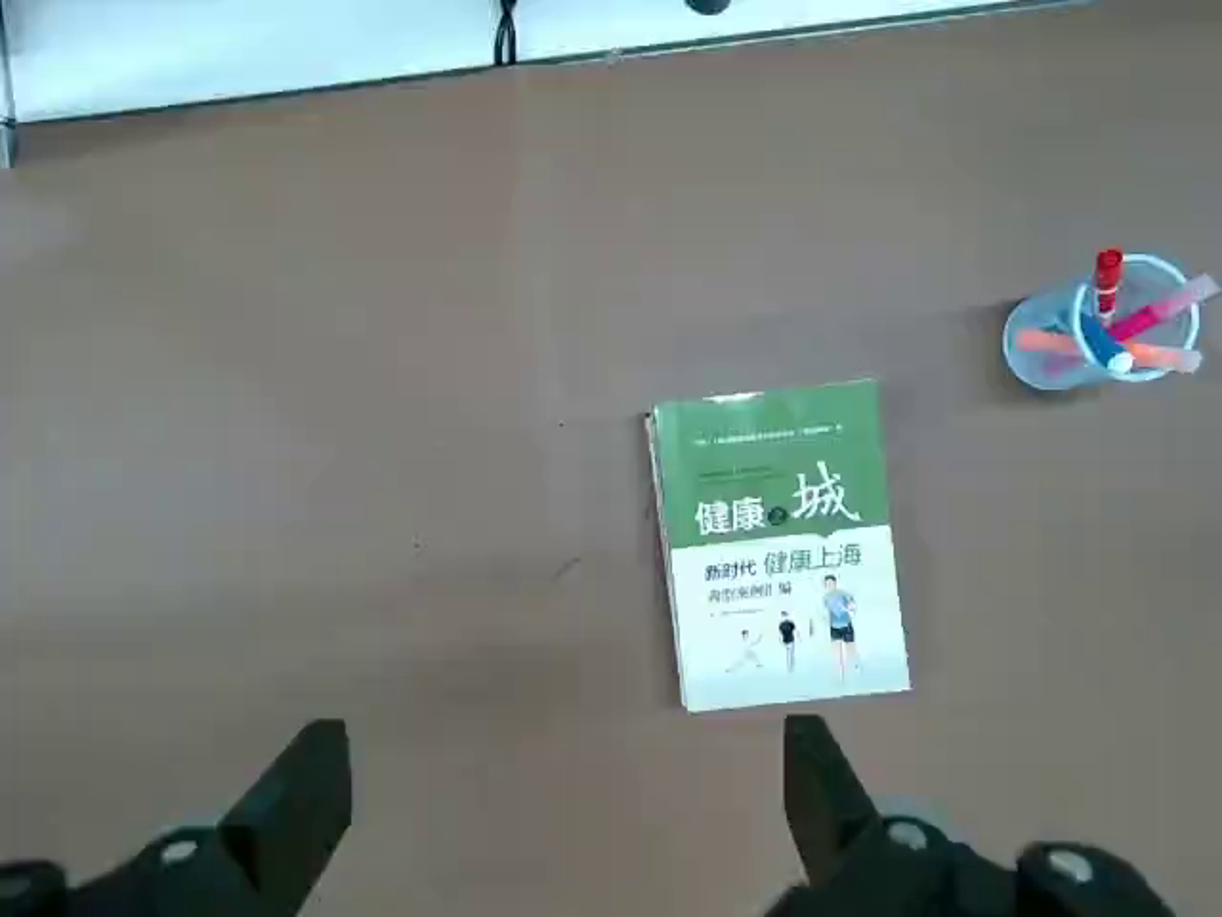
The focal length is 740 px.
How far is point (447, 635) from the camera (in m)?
0.61
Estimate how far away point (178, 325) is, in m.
0.61
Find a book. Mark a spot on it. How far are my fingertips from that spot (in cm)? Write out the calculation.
Where the fingertips would meet: at (572, 721), depth ≈ 15.6 cm
Book: at (770, 478), depth ≈ 56.8 cm
Forward = object depth - fingertip depth = 56.8 - 15.6 = 41.2 cm
Right of the fingertips ≈ 12.9 cm
Down from the fingertips ≈ -4.2 cm
Total distance = √(forward² + right² + down²) = √(41.2² + 12.9² + (-4.2)²) = 43.4 cm
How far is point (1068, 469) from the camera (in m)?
0.61
